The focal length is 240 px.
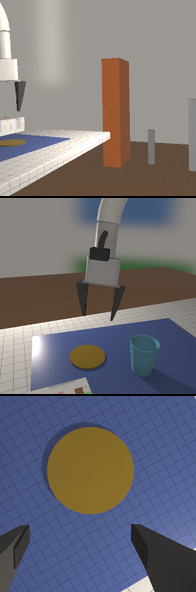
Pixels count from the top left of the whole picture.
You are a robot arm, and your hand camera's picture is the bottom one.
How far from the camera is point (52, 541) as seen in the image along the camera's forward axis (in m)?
0.273

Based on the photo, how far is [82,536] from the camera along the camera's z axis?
27.6cm

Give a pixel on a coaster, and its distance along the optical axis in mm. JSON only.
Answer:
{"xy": [90, 470], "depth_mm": 262}

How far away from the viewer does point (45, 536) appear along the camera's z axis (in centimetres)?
27.1

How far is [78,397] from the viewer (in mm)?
251

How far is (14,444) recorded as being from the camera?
9.83 inches

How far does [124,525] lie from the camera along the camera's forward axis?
0.922ft
